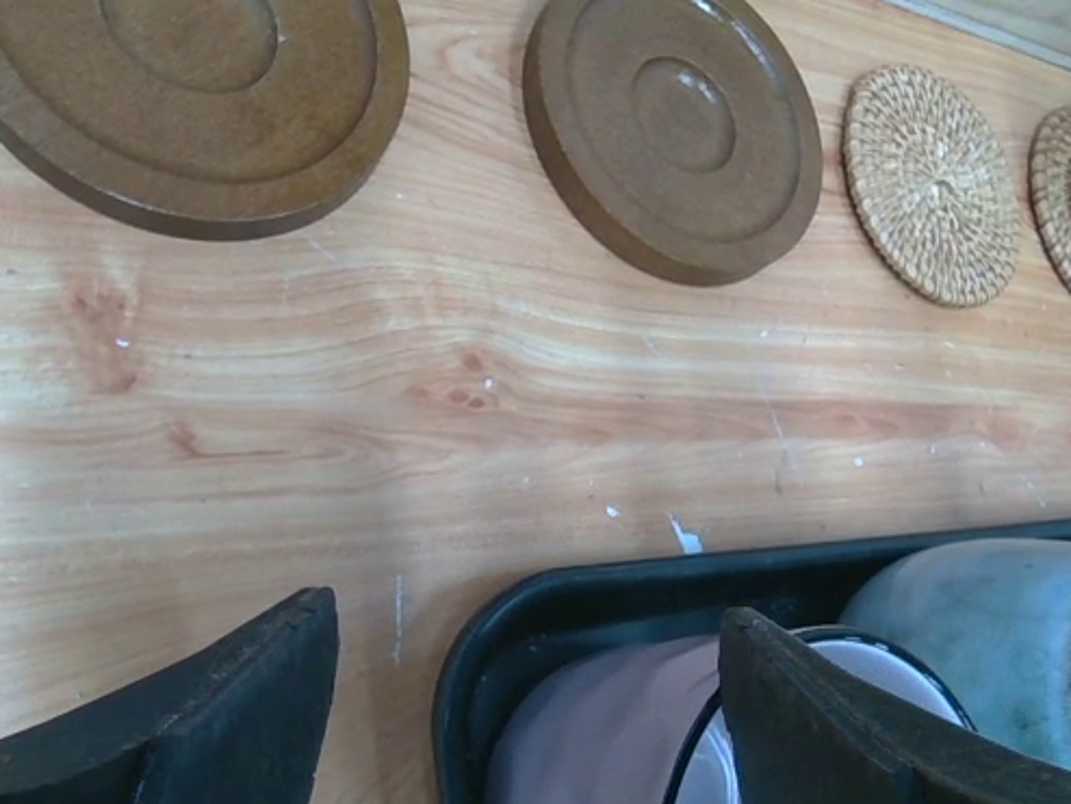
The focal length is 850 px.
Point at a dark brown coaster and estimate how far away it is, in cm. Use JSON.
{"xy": [668, 100], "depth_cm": 27.0}
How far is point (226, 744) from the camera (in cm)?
9.7
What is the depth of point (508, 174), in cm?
24.7
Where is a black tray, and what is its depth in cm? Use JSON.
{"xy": [571, 614], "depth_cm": 22.5}
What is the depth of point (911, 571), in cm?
24.6
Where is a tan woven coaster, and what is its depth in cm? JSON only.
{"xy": [933, 191], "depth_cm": 32.4}
